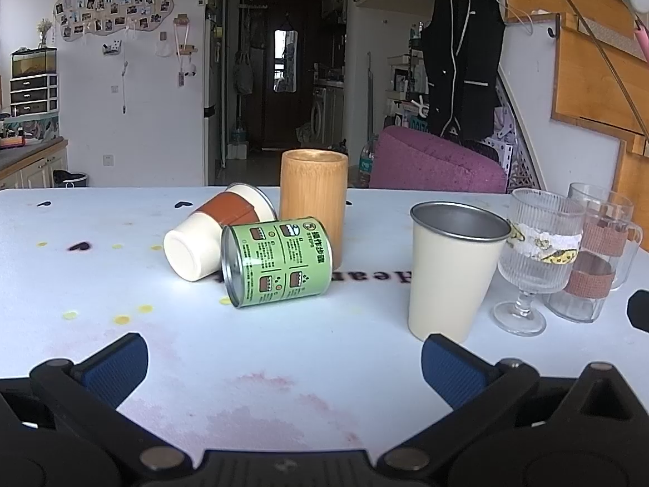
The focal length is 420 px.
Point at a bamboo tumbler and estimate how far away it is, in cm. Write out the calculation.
Position in the image: (314, 177)
Edge pixels: (280, 205), (344, 210)
Apparent size = sqrt((344 - 280)^2 + (210 - 205)^2) = 64 px
True size: about 6.5 cm
Depth = focal length * true size / apparent size = 420 * 6.5 / 64 = 42.7 cm
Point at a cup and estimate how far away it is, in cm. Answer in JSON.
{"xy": [456, 239], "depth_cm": 27.0}
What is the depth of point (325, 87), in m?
3.923
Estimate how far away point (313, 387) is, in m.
0.273
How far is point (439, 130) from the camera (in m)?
1.313
